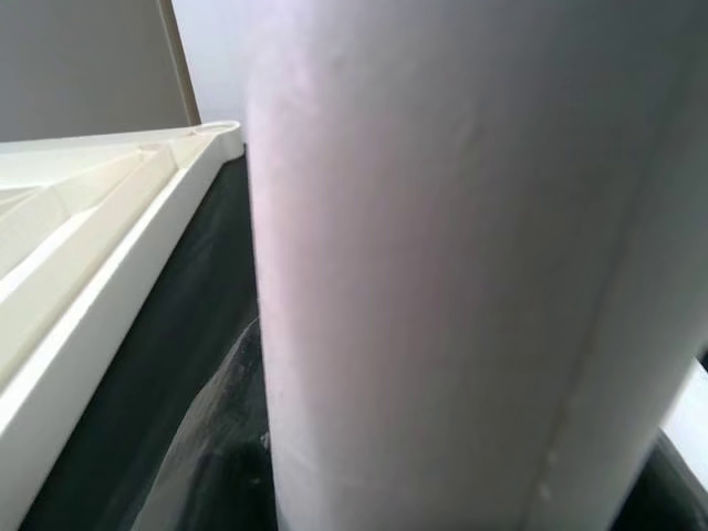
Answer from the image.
- Compute the depth of the point near <443, 267> in camera coordinates. Roughly is fine.
- 5 cm
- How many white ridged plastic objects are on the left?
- There is one white ridged plastic object on the left.
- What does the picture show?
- A blurry, pale grey-white surface fills most of the view up close, with a white ridged plastic object on the left and dark material behind it.
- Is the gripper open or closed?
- It isn't possible to tell, because no gripper fingers can be clearly made out in the photo.
- Not the pixel distance, the real one: how far is the spot at <294, 511> from the point near <443, 267>? Roughly is fine.
- 4 cm
- From this vantage point, how far off is the spot at <426, 407>? Roughly is fine.
- 5 cm
